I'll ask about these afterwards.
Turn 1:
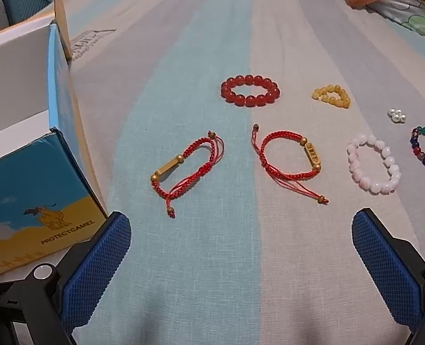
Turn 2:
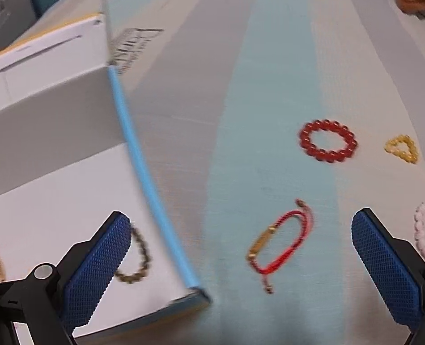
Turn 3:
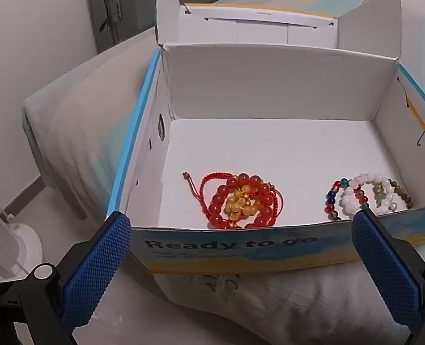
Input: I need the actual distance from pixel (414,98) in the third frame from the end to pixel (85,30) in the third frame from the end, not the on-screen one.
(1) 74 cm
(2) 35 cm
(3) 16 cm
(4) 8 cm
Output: 1
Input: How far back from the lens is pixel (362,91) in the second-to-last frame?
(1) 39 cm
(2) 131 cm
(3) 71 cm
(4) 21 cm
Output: 1
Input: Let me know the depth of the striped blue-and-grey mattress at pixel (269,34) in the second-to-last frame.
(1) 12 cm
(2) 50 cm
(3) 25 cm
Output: 2
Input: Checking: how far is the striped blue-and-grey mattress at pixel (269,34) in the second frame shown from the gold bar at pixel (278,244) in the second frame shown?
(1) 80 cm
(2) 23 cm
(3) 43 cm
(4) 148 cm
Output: 3
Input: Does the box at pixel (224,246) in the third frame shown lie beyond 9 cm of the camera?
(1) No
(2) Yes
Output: 2
